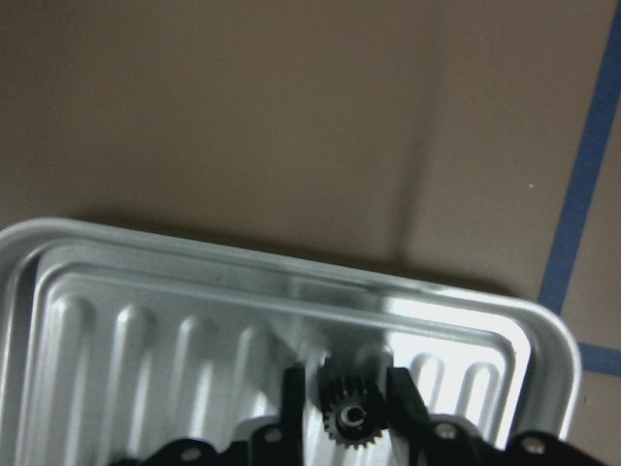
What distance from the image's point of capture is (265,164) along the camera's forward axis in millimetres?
147

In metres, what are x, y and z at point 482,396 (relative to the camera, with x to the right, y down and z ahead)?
(0.061, 0.059, 0.162)

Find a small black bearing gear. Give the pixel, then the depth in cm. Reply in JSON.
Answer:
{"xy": [349, 416], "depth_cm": 14.7}

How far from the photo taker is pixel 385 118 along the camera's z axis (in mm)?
149

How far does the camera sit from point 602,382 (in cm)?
17.1

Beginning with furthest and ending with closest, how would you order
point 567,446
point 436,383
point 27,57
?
point 436,383 → point 27,57 → point 567,446

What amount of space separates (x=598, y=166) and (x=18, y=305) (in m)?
0.200

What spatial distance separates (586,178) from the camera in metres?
0.158

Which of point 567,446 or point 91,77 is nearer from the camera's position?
point 567,446

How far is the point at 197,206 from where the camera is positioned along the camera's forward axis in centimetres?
14.7

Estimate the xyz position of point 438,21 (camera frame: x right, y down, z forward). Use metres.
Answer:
(0.041, -0.069, 0.147)

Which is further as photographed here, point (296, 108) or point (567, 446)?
point (296, 108)

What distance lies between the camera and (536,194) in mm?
157

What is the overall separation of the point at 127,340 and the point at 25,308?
0.108 feet

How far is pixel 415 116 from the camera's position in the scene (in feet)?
0.492

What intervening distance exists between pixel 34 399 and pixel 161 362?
0.043 meters

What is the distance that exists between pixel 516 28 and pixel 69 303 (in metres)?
0.172

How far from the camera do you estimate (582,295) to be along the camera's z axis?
164 mm

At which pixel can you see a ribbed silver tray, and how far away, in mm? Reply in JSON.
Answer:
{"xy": [195, 248], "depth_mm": 139}
